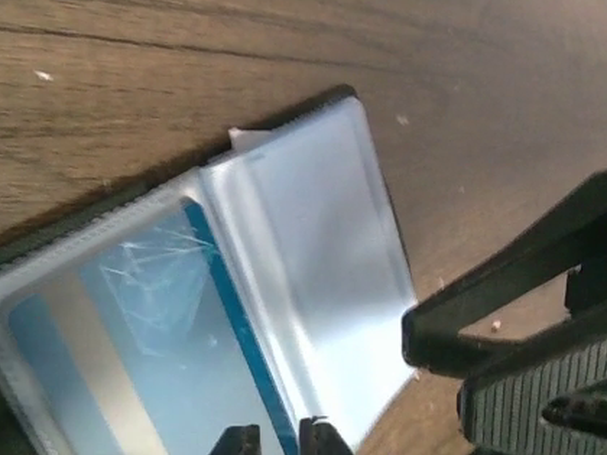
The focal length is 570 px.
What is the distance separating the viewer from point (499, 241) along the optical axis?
31.1cm

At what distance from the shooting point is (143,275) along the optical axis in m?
0.122

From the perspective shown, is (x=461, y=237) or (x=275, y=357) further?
(x=461, y=237)

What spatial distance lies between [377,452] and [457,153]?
0.475ft

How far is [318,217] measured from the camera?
0.167 metres

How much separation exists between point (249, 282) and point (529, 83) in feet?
0.973

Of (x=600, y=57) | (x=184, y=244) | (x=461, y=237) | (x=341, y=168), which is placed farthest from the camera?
(x=600, y=57)

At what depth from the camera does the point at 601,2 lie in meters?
0.567

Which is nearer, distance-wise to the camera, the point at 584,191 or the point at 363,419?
the point at 584,191

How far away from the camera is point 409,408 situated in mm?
223

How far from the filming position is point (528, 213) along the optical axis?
351 mm

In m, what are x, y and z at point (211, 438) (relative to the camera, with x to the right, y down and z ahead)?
(-0.022, 0.051, 0.133)

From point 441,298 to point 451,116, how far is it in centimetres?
15.2

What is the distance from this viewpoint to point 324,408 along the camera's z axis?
16.4cm

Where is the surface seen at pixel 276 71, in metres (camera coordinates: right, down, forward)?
(-0.008, -0.047, 0.174)

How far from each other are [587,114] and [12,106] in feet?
1.591

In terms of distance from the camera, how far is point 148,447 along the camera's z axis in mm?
119

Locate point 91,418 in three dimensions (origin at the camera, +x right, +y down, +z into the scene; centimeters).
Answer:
(-4.2, 3.8, 10.9)

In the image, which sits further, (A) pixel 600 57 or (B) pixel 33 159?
(A) pixel 600 57

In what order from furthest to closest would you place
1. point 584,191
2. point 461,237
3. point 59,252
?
point 461,237, point 584,191, point 59,252

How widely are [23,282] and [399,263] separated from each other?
0.131 m

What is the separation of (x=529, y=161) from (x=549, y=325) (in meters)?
0.107

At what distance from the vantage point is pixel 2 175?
0.351 feet
